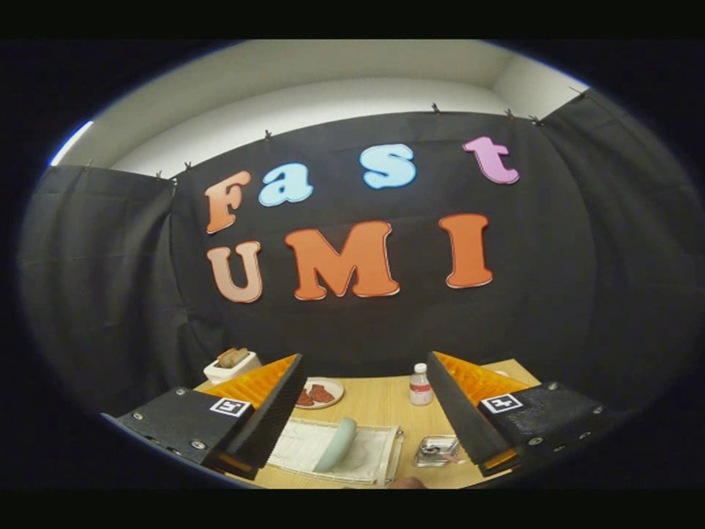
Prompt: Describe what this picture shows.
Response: A fisheye view shows a two-jawed gripper with orange inner pads over a wooden table holding several items, in front of a black curtain with colourful letters on it.

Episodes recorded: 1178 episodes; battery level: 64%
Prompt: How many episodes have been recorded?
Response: 1178 episodes have been recorded.

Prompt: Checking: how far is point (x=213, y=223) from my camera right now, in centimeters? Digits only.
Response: 88.4

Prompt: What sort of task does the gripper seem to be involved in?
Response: Tabletop object handling

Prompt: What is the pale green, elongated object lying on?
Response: It is lying on a whitish cloth or mat on the table.

